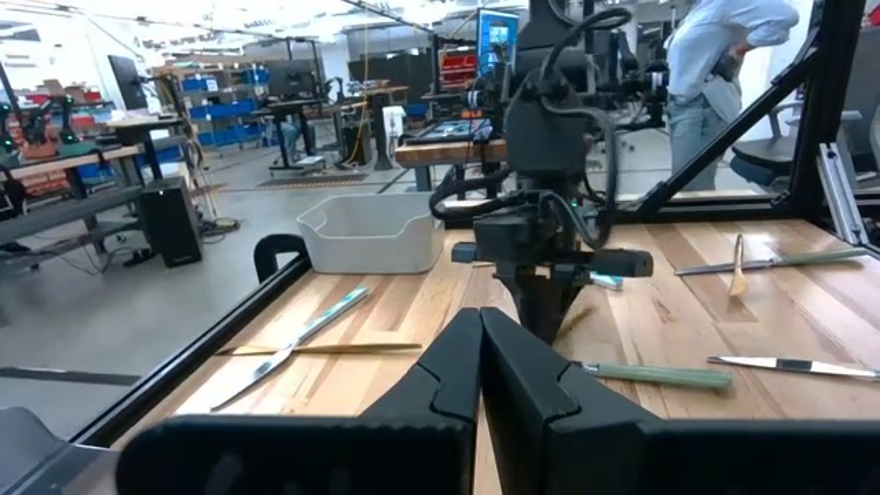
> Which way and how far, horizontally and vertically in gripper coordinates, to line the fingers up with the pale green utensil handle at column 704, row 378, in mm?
The gripper should go 191 millimeters right and 153 millimeters down.
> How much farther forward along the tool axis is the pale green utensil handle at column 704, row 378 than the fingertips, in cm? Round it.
Around 19 centimeters forward.
